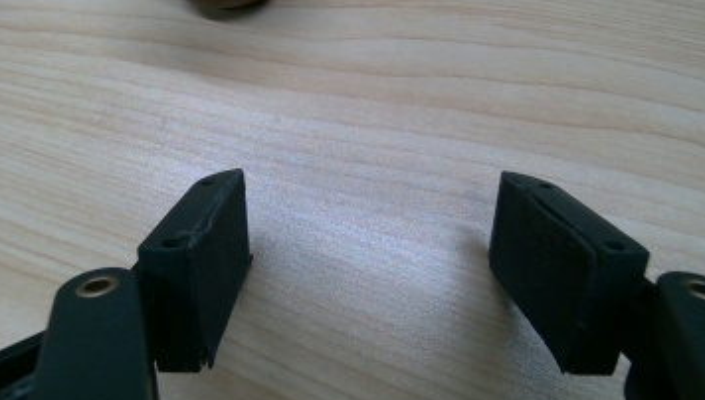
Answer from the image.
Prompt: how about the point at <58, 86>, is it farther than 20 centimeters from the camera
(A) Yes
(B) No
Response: B

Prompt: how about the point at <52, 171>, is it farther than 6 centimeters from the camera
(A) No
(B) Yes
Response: B

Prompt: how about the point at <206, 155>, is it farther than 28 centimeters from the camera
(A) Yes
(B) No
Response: B

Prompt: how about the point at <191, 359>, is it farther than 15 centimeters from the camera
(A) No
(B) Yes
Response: A

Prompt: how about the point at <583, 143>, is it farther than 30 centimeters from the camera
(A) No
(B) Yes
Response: A

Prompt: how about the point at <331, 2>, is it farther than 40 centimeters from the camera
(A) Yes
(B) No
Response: B

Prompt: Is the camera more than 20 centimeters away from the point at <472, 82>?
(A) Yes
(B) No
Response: B

